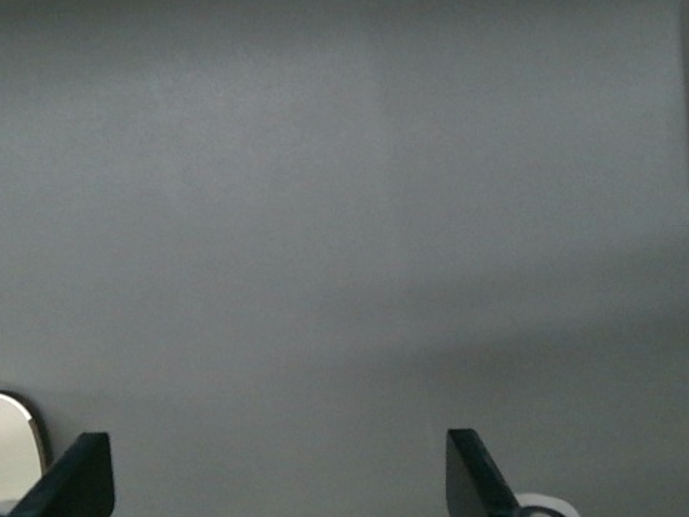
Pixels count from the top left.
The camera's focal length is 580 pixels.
1. So how far away from us is the surface at x=261, y=83 in this picture?
The depth of the surface at x=261, y=83 is 545 mm.
2. What's the range from the camera to the surface at x=359, y=319?
The distance between the lens and the surface at x=359, y=319 is 580 mm.
3. Between the surface at x=261, y=83 and the surface at x=359, y=319, how far is it?
The surface at x=359, y=319 and the surface at x=261, y=83 sit about 250 mm from each other.
4. Please give distance of the surface at x=21, y=477 from the surface at x=531, y=285.
As the crow flies, the surface at x=21, y=477 to the surface at x=531, y=285 is 532 mm.
